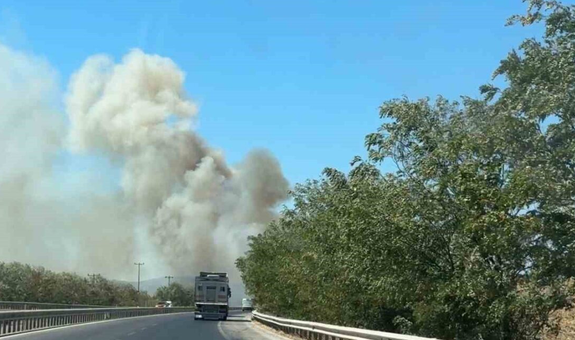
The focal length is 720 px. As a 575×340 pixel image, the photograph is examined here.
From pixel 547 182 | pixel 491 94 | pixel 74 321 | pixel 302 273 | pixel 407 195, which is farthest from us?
pixel 74 321

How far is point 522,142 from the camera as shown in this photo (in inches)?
574

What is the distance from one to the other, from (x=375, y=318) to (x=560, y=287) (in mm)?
12957

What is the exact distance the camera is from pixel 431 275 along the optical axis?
19754 millimetres

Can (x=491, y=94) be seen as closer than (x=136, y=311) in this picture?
Yes

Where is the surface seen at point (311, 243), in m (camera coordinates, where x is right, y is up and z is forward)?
(1.03, -3.22, 31.34)

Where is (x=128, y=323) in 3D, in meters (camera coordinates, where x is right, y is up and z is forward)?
(-10.40, -10.05, 47.07)

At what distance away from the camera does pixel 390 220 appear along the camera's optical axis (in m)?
19.3

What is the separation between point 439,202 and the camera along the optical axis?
19.1 meters

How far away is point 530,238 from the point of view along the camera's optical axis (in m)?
15.5

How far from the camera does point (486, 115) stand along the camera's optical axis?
1709 centimetres

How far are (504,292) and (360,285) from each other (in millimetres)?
7068

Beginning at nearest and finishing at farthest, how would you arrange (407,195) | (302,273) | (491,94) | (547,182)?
1. (547,182)
2. (491,94)
3. (407,195)
4. (302,273)

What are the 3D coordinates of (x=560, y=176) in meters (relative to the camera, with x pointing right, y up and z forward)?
(5.12, -0.12, 13.45)

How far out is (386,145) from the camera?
21.5m

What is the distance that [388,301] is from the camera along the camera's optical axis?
843 inches

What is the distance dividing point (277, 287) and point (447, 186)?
27.5 metres

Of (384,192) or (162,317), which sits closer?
(384,192)

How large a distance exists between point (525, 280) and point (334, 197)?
909cm

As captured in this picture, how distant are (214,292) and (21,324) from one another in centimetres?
2526

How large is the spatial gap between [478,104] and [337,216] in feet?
22.5

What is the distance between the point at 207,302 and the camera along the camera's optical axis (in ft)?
193

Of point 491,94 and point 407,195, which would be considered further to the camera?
point 407,195
